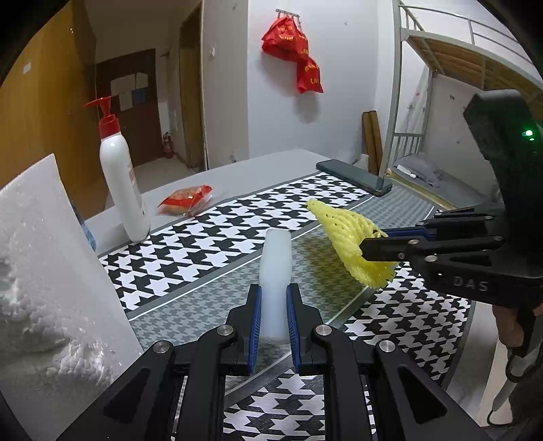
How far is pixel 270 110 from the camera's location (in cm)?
119.7

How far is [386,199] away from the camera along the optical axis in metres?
0.34

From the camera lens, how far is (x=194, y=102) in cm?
204.5

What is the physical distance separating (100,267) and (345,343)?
0.721 feet

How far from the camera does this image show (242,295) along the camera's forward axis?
189 millimetres

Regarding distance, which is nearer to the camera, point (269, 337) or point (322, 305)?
point (269, 337)

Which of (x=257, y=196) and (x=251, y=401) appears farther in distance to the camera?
(x=257, y=196)

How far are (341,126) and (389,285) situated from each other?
1.88 metres

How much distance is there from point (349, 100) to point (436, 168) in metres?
0.99

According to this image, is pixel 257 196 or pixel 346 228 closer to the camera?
pixel 346 228

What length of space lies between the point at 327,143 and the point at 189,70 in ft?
6.12

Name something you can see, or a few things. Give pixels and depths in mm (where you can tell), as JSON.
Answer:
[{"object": "houndstooth cloth", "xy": [204, 244], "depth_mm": 245}, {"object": "net", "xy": [350, 234]}, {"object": "white foam tube", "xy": [276, 265], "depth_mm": 133}, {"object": "pump bottle", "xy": [120, 183], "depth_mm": 193}, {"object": "white foam sheet", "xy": [44, 271]}, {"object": "red snack packet", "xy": [185, 200], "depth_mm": 288}]

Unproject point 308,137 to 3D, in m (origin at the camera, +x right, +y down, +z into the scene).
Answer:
(0.280, -0.784, 1.515)

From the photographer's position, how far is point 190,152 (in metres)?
2.44

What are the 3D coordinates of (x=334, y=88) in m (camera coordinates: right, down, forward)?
(0.515, -1.237, 1.378)

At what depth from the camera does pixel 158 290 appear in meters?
0.19

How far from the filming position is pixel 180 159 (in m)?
2.86

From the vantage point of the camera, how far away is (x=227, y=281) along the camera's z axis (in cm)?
20.3
